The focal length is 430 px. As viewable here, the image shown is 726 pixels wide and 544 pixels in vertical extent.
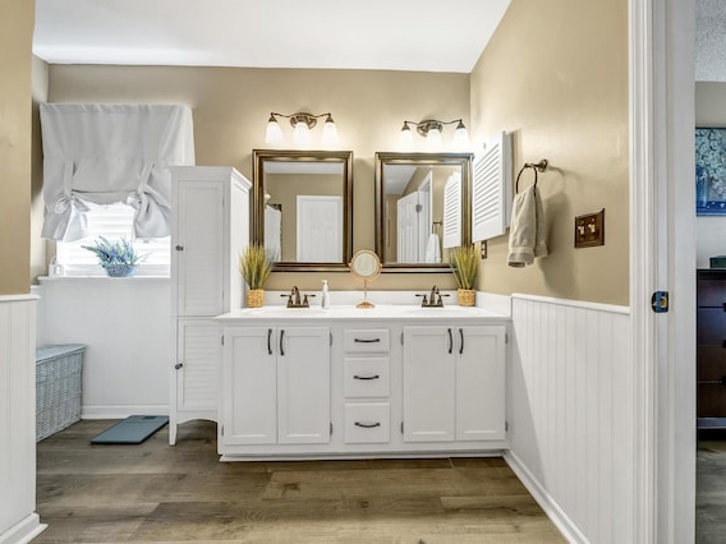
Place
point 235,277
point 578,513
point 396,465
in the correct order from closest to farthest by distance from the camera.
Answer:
point 578,513 → point 396,465 → point 235,277

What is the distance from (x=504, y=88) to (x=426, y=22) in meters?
0.63

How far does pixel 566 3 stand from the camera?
1760 mm

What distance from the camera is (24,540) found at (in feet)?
5.63

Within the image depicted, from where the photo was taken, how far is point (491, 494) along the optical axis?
2034 millimetres

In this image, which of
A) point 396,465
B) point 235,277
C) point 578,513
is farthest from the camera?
point 235,277

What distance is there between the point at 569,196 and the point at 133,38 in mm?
2861

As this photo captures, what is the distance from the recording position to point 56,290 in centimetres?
316

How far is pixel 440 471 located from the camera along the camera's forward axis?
2277 mm

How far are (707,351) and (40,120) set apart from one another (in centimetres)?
472

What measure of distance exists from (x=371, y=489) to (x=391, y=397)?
0.49m

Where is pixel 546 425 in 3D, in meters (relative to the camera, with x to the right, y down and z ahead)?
(0.83, 0.70, 1.92)

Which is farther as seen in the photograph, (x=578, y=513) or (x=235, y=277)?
(x=235, y=277)

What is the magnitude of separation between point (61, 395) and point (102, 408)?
304mm

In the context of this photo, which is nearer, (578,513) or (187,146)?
(578,513)

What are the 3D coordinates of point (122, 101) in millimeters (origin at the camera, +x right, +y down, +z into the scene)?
(-1763, -1250, 3164)

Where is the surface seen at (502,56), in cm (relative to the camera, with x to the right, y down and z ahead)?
(83, -128, 251)

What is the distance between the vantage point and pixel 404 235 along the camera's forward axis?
3.12 meters

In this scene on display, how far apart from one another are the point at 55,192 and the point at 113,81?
0.91 meters

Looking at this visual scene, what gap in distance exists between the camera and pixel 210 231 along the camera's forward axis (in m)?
2.67

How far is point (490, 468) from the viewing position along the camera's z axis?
232 cm

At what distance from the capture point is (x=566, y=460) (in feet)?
5.67

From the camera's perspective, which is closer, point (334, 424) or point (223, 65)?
point (334, 424)
